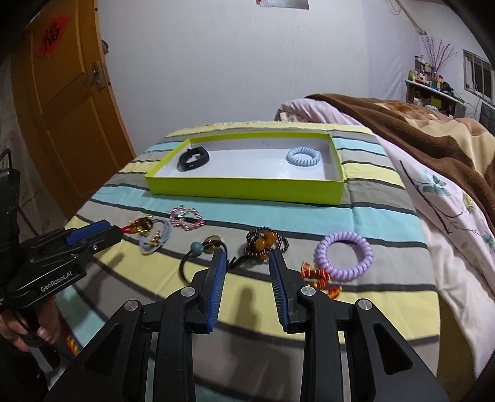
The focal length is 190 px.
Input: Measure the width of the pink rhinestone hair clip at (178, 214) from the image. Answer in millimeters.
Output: 25 mm
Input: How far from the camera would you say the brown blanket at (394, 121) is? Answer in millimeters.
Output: 435 mm
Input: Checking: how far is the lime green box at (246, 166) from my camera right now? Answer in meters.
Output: 0.297 m
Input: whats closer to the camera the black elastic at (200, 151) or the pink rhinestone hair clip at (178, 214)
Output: the pink rhinestone hair clip
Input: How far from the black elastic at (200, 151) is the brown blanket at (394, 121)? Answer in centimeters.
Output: 60.8 cm
